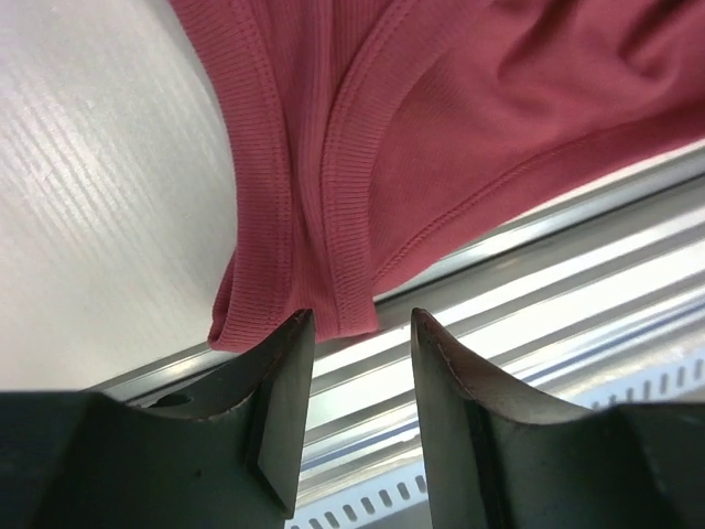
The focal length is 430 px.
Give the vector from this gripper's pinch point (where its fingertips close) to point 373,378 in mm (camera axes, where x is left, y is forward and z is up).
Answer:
(-7, 54, -34)

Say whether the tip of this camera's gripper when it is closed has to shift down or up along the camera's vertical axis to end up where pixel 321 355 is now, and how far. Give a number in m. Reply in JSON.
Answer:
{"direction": "down", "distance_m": 0.021}

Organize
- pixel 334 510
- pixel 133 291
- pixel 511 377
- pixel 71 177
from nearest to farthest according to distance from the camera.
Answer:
1. pixel 511 377
2. pixel 71 177
3. pixel 133 291
4. pixel 334 510

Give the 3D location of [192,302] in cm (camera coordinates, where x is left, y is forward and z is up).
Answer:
(6.5, 16.7, -1.4)

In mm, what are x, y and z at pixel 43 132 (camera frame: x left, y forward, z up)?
(96, 130, 41)

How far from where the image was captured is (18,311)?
0.154m

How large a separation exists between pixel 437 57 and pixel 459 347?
80mm

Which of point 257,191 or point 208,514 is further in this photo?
point 257,191

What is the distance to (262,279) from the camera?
0.500 feet

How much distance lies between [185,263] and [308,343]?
59 mm

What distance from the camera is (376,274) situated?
17.5 cm

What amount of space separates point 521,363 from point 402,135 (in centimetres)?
13.8

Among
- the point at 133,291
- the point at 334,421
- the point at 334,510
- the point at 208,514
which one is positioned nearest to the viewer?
the point at 208,514

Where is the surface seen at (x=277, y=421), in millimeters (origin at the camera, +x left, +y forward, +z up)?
(17, 89, -32)

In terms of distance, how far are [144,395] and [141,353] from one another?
0.023 m

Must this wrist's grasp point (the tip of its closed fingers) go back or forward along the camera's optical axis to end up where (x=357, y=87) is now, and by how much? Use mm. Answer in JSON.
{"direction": "back", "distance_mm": 22}

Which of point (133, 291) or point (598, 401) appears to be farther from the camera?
point (598, 401)

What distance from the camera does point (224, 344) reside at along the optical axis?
0.511 ft

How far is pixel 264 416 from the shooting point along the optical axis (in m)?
0.078

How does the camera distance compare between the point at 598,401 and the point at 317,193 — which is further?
the point at 598,401

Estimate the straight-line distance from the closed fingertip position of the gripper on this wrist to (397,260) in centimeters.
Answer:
3.5

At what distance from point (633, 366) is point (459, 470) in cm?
21.7

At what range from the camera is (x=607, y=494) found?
36mm

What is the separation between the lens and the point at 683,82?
161mm

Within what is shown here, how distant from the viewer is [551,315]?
0.687ft

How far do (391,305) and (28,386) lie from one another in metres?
0.152

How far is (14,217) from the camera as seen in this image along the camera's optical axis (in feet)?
0.458
